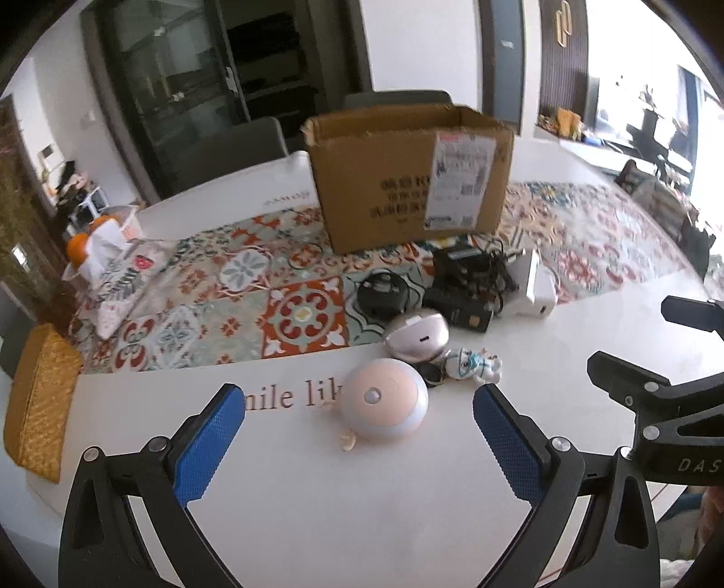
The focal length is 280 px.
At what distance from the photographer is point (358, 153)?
0.813 ft

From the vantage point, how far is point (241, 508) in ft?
0.597

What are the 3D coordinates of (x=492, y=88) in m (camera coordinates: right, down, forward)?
(1.715, -2.823, 2.436)

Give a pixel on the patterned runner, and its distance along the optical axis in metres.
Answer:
(217,299), 0.341 metres

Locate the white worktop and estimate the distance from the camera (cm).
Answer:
[362, 498], 18.4 cm

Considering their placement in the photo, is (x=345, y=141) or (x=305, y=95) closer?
(x=345, y=141)

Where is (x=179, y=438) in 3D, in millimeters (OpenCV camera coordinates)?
(-57, 42, 68)

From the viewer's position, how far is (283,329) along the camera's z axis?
295mm

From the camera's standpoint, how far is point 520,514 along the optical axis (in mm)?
151

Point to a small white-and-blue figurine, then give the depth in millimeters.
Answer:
[473,364], 216 millimeters

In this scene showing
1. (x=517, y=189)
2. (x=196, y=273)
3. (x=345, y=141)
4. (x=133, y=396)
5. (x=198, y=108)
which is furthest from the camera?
(x=198, y=108)

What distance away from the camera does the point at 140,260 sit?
0.363 meters

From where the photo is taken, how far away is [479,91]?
253.5 cm

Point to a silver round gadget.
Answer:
(417, 336)

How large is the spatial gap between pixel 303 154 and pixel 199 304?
0.489 metres

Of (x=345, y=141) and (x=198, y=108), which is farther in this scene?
(x=198, y=108)

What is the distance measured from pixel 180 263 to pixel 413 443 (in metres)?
0.453

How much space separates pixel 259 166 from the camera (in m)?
0.640

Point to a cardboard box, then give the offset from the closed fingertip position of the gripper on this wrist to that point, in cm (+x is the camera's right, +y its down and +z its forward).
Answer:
[410,177], offset (5.6, -17.6, 14.3)

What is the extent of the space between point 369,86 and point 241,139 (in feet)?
2.951

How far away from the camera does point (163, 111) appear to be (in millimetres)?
1044

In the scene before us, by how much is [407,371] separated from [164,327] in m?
0.331
